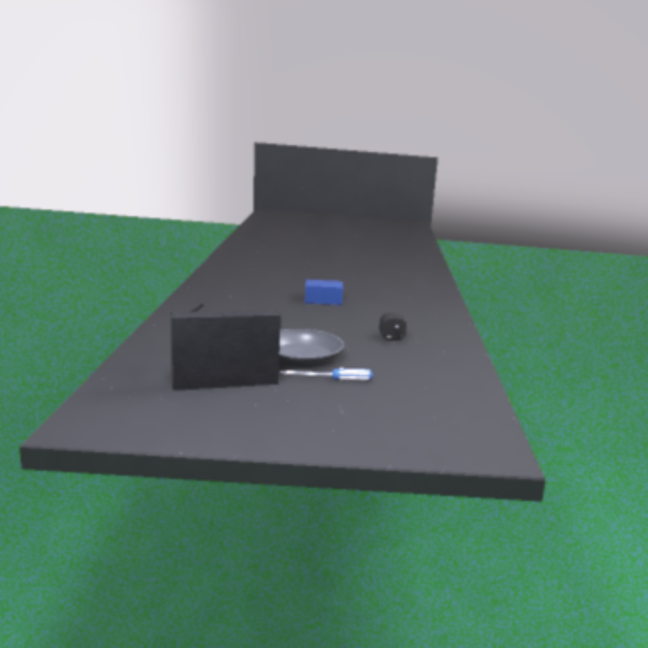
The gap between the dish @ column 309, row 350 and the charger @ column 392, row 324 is 3.6 in.
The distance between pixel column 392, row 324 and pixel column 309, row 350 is 5.9 in.
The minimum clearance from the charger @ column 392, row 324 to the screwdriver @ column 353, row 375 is 5.9 in.
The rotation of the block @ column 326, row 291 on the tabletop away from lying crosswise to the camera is 1°.
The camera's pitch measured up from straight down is 71°.
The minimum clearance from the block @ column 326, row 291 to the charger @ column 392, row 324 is 6.6 in.
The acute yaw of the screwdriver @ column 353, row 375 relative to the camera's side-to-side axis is 1°.
